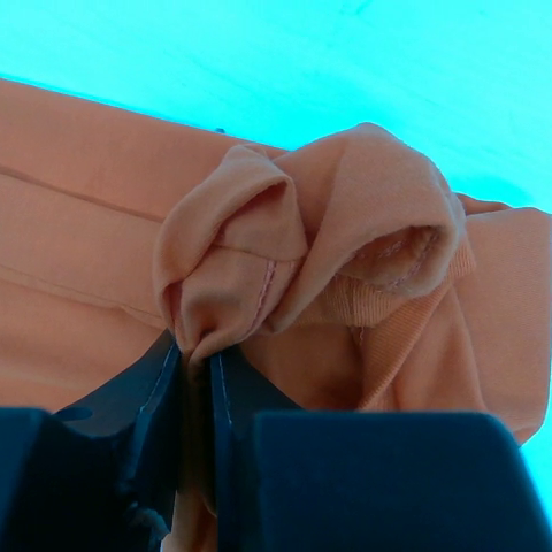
> aligned with the cloth near (36, 229) within 4 cm?
no
